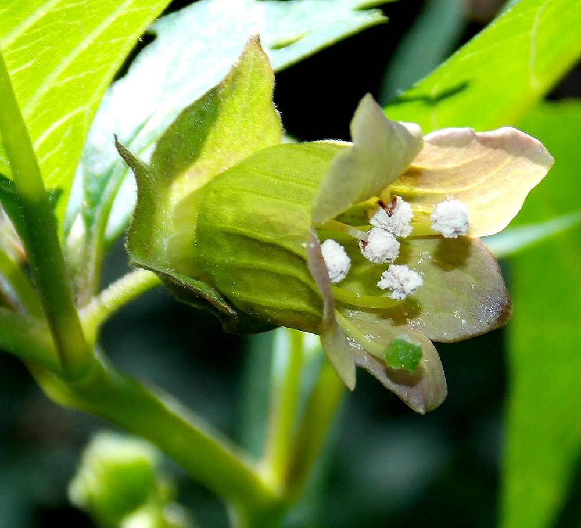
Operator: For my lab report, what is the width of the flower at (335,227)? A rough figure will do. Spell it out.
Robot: Two centimetres.
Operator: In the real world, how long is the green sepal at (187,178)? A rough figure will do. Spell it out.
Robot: Two centimetres.
